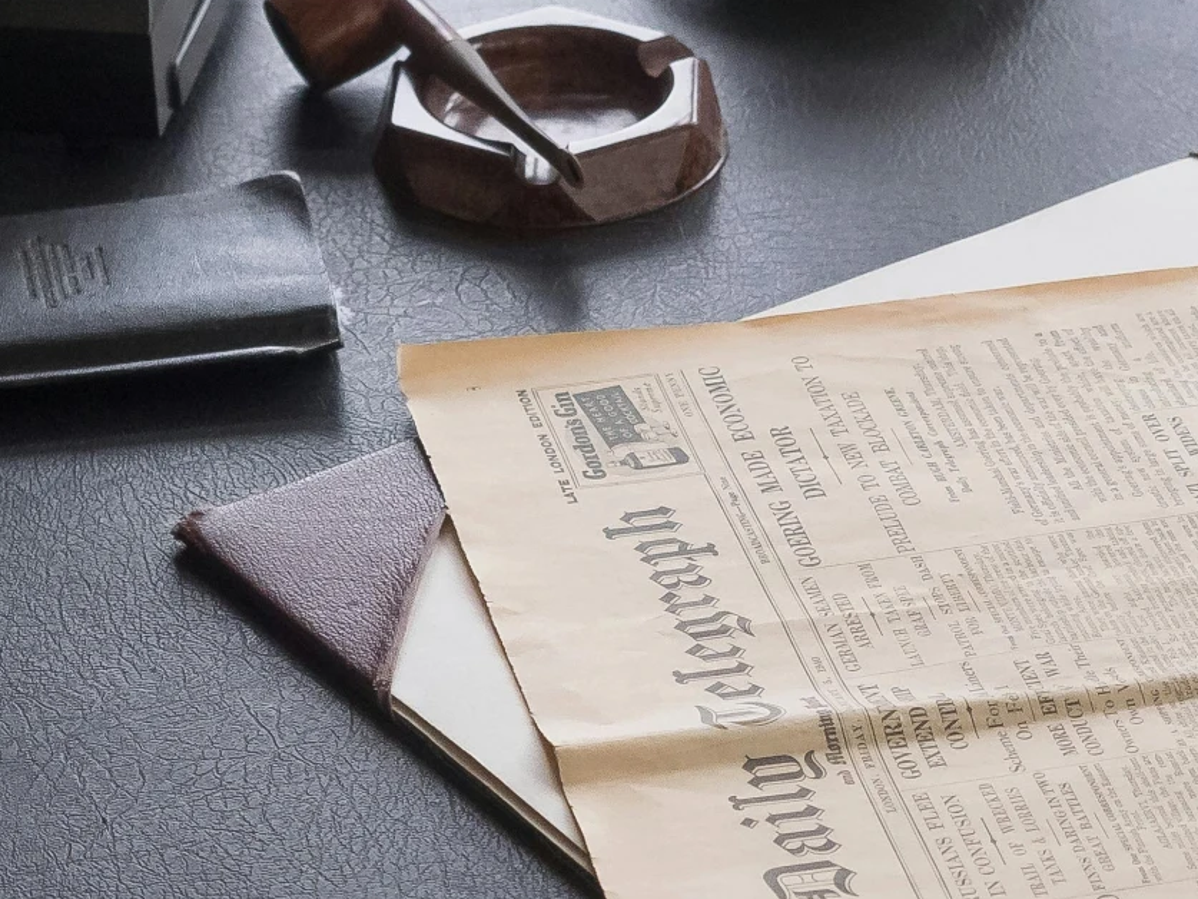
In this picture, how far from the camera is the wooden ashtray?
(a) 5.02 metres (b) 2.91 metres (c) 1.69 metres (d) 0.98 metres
c
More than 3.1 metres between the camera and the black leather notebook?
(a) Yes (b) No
b
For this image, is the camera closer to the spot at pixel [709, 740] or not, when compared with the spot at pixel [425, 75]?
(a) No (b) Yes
b
